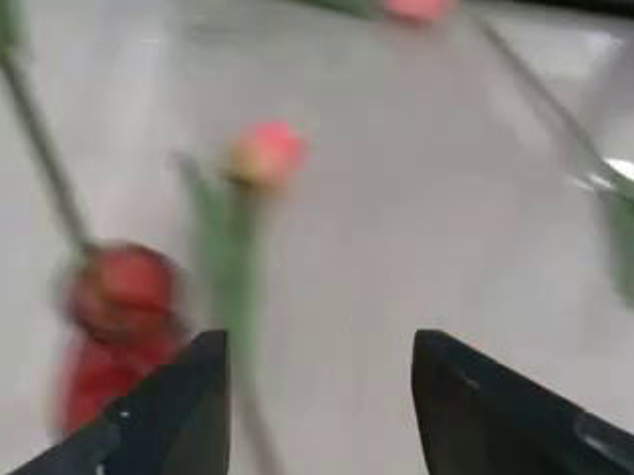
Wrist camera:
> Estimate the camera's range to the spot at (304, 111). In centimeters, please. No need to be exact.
43 cm
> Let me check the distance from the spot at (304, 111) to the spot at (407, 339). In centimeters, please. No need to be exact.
18 cm
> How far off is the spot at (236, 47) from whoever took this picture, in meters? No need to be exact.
0.47 m
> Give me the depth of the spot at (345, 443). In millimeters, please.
290 mm
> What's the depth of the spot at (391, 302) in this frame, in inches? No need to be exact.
14 in
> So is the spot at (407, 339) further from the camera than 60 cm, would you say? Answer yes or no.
No
